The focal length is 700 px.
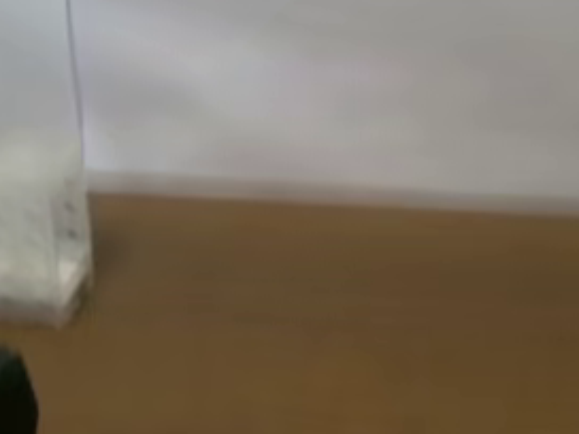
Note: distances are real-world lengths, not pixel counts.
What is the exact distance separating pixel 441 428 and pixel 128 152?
352mm

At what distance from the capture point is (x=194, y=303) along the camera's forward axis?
0.466m

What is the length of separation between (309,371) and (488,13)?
30.3cm

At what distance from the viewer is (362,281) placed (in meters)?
0.491

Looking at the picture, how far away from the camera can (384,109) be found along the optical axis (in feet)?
1.832

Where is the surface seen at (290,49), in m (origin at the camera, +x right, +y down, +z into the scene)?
(0.002, -0.131, 0.544)

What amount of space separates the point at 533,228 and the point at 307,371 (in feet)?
0.860

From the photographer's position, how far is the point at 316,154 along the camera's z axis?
1.903 ft

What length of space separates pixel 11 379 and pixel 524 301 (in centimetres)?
42.4

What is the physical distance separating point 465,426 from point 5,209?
11.04 inches

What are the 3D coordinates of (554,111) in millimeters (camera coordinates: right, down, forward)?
(217, -86, 547)

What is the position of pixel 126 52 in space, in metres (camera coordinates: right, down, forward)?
(-0.126, -0.130, 0.555)

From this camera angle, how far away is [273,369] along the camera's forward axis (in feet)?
1.337

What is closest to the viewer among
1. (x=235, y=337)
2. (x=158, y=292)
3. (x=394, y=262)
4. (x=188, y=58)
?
(x=235, y=337)

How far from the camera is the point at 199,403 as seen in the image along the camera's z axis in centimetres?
38.3

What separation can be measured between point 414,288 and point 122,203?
255mm

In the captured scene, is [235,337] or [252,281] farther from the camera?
[252,281]

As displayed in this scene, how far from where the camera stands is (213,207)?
1.924ft

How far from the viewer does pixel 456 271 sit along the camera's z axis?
504 mm

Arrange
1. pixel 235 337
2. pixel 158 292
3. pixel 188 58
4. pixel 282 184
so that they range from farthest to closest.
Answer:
pixel 282 184
pixel 188 58
pixel 158 292
pixel 235 337

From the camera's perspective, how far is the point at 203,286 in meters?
0.484

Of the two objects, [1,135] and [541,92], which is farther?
[1,135]

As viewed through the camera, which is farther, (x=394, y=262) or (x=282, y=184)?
(x=282, y=184)
